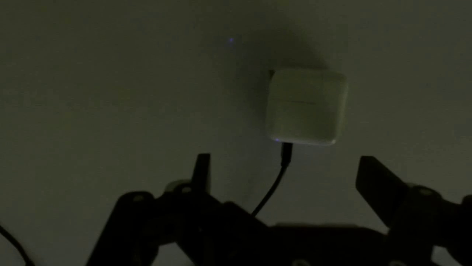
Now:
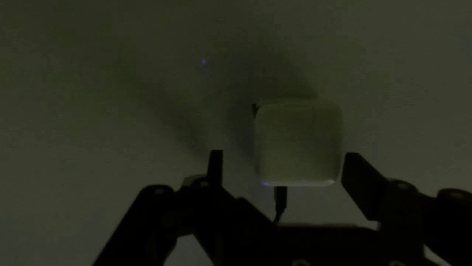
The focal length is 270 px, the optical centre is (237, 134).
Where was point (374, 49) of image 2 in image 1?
[384, 27]
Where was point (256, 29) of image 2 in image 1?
[276, 12]
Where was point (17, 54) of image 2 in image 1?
[78, 39]
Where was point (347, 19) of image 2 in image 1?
out of view
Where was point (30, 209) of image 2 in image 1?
[90, 168]
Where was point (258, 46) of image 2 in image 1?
[278, 27]
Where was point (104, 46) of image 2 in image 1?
[147, 30]
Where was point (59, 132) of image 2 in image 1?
[112, 104]
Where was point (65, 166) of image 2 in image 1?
[116, 132]
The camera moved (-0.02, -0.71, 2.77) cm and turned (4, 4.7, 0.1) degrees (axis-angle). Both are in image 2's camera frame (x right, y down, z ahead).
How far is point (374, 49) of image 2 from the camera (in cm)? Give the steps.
Same point in image 1: (384, 27)
Lens distortion: small
Without the rotation = (384, 27) rotated by (-4, -4.7, -0.1) degrees = (353, 52)
Parallax in x = 353 - 374 = -21 px
Pixels from centre = 353 - 237 = 116 px
Depth = (focal length · move right - pixels from centre · move ahead) / parallax = (270 · (-0.02) - 116 · 2.77) / (-21) = (-5.4 - 321.32) / (-21) = -326.72 / (-21) = 15.6 cm
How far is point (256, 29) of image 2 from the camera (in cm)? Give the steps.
Same point in image 1: (276, 12)
Lens distortion: small
Without the rotation = (276, 12) rotated by (-4, -4.7, -0.1) degrees = (253, 35)
Parallax in y = 35 - 29 = 6 px, too small to triangulate
Depth by eye ≈ 15.2 cm
